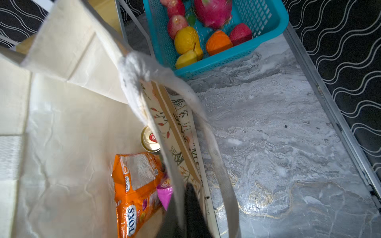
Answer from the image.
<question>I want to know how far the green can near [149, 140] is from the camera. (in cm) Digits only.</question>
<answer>26.1</answer>
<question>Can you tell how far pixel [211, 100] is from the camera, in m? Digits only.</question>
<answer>0.357</answer>
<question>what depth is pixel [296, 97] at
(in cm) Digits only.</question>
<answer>31.0</answer>
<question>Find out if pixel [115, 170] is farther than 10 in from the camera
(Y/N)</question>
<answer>N.</answer>
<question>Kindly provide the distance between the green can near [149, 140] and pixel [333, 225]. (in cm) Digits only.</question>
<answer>39.1</answer>
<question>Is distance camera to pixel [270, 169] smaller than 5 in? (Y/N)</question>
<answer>N.</answer>
